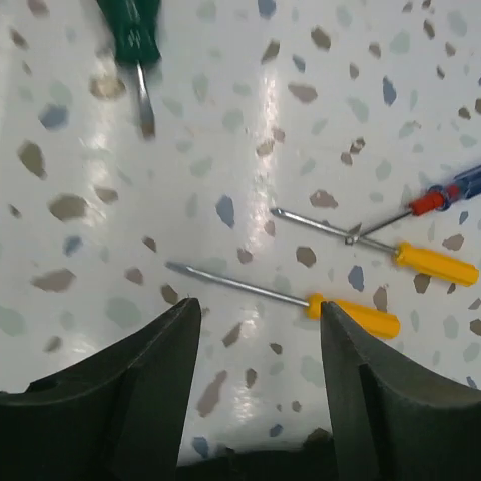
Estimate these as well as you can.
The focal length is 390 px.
If the robot finishes with the yellow-handled screwdriver seen at <382, 325> and moves on to the big green-handled screwdriver seen at <130, 19>, is its sideways motion in the image to the left or right?
[A] right
[B] left
-> B
Turning the picture a quarter turn clockwise, is the yellow-handled screwdriver seen at <382, 325> then below or above the big green-handled screwdriver seen at <130, 19>?
[A] below
[B] above
-> A
